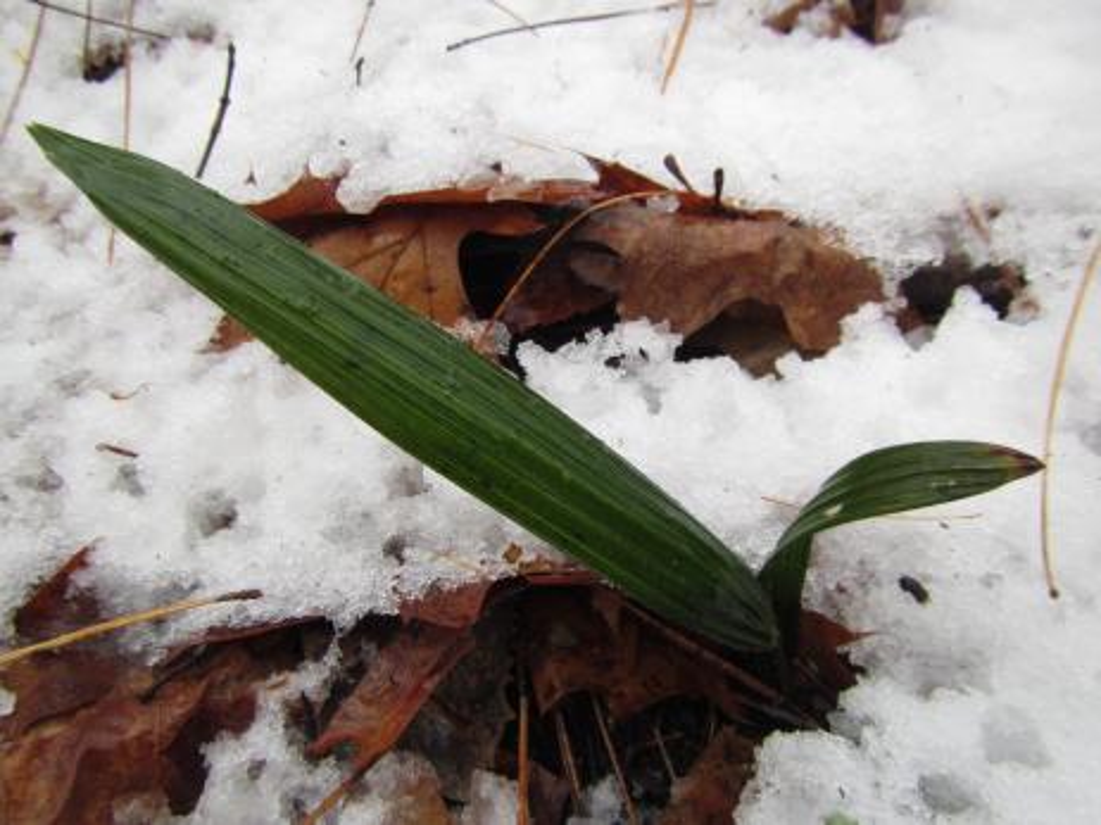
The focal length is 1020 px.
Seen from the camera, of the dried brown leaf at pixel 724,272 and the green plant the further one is the dried brown leaf.
